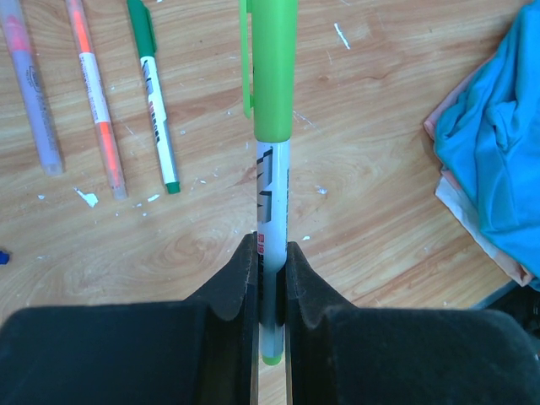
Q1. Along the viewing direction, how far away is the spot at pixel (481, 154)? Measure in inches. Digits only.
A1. 12.3

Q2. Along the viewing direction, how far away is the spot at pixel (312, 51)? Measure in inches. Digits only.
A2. 11.4

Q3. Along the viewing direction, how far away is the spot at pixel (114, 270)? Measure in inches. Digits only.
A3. 9.0

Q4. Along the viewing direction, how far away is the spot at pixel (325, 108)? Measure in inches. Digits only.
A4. 11.4

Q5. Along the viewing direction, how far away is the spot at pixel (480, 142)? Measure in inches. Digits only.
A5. 12.4

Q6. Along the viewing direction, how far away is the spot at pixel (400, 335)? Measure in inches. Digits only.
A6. 1.3

